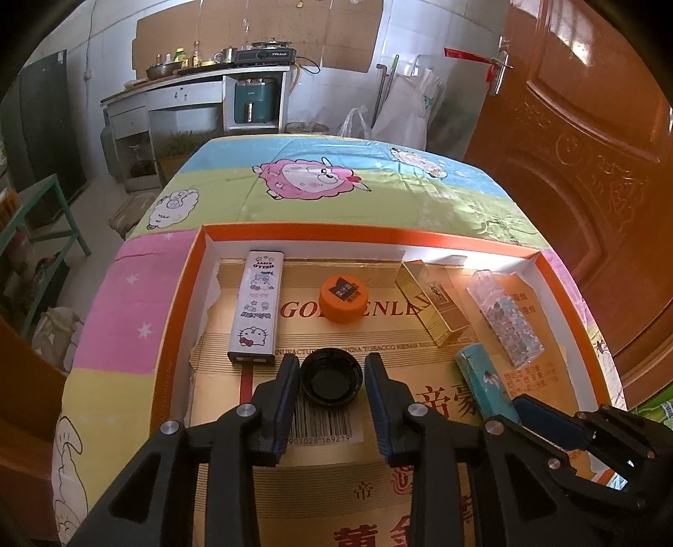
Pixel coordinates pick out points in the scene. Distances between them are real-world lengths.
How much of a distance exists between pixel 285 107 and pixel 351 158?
1289mm

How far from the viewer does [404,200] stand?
0.27 meters

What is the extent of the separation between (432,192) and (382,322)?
22.0 cm

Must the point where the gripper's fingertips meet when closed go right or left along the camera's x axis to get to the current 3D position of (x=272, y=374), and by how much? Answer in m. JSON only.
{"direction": "left", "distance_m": 0.031}

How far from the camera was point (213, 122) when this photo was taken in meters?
1.28

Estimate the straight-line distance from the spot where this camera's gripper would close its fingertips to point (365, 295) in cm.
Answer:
4.6

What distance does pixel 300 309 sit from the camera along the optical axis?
0.16 meters

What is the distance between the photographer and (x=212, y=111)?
4.000 feet

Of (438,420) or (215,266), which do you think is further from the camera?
(215,266)

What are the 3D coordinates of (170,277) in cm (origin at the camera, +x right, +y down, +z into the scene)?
(-11.9, -1.3, 16.0)

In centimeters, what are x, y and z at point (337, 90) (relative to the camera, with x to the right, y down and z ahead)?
(2.0, -139.2, 135.9)

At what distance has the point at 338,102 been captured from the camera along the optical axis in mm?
1424

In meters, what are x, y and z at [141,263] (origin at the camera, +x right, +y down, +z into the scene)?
(-0.153, -0.025, 0.163)

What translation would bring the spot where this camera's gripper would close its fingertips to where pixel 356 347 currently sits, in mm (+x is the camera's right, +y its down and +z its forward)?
(13, -5, 14)

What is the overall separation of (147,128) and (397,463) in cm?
181.6

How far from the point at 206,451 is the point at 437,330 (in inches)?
5.43

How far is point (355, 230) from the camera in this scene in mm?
169

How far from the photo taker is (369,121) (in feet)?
4.86

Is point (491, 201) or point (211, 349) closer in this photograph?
point (211, 349)

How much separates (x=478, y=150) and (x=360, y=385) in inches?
37.42

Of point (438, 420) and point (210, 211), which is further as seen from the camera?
point (210, 211)

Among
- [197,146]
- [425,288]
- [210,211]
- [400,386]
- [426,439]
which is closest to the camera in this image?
[426,439]

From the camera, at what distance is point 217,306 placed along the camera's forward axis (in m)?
0.15

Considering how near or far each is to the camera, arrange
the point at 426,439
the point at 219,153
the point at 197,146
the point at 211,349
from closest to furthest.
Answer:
1. the point at 426,439
2. the point at 211,349
3. the point at 219,153
4. the point at 197,146

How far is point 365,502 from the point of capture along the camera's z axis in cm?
9.2

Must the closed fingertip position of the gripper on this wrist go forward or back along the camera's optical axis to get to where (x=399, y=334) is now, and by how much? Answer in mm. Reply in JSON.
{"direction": "forward", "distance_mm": 24}

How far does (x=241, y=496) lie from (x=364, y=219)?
22.8 centimetres
